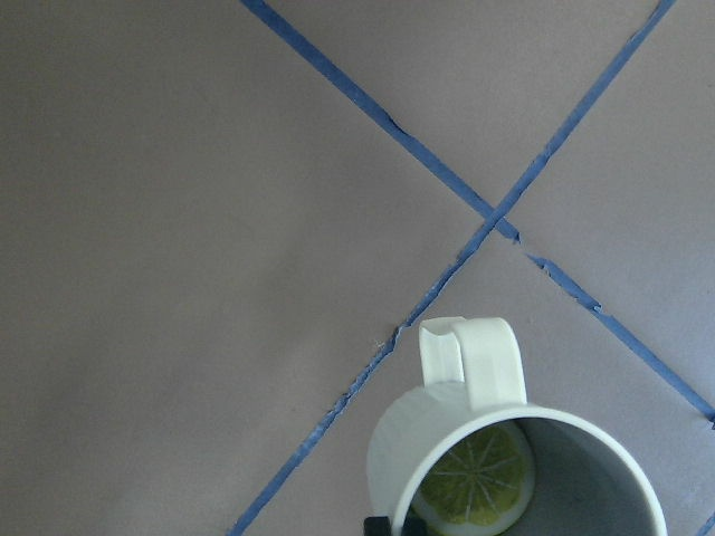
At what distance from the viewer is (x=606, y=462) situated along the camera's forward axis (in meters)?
0.173

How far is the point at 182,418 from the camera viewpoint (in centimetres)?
36.8

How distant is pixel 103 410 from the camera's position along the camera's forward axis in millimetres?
355

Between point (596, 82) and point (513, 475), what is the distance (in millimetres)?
295

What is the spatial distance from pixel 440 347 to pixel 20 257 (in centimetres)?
27.5

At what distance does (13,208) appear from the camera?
31.7 centimetres

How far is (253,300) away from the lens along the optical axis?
0.360 metres

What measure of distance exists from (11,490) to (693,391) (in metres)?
0.548

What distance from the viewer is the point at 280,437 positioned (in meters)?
0.387

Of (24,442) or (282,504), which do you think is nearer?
(24,442)

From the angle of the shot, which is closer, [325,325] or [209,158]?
[209,158]

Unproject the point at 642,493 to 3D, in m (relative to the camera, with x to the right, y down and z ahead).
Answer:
(0.089, 0.069, 0.161)

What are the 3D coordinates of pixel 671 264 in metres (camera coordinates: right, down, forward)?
(0.257, -0.006, 0.425)

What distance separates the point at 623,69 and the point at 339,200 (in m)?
0.230

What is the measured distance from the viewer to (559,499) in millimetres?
198

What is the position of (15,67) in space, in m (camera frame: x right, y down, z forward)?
(-0.199, -0.118, 0.300)

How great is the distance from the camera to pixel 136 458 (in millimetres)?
368

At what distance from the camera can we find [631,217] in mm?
406

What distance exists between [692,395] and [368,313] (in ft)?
1.023

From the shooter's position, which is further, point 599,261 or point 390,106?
point 599,261

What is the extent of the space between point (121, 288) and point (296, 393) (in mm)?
141

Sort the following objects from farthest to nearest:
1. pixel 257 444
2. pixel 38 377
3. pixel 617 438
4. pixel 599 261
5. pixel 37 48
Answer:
pixel 617 438, pixel 599 261, pixel 257 444, pixel 38 377, pixel 37 48

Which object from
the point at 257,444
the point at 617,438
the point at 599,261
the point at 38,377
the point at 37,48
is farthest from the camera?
the point at 617,438
